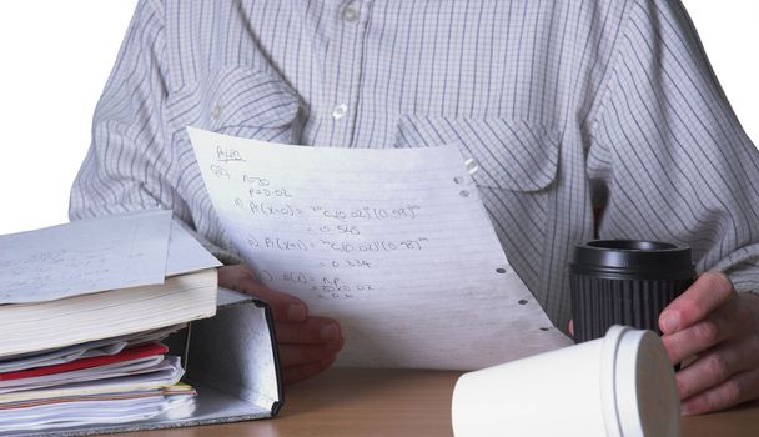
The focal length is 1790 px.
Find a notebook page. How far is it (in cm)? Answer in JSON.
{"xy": [376, 249], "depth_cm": 133.1}
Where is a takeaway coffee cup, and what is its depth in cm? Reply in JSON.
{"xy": [624, 284], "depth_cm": 122.4}
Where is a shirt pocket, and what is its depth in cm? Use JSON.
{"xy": [502, 176], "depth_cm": 175.4}
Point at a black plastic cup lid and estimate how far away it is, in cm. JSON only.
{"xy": [632, 260], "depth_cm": 121.5}
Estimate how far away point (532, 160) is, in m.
1.753
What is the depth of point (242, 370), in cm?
134.3
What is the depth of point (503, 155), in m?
1.755
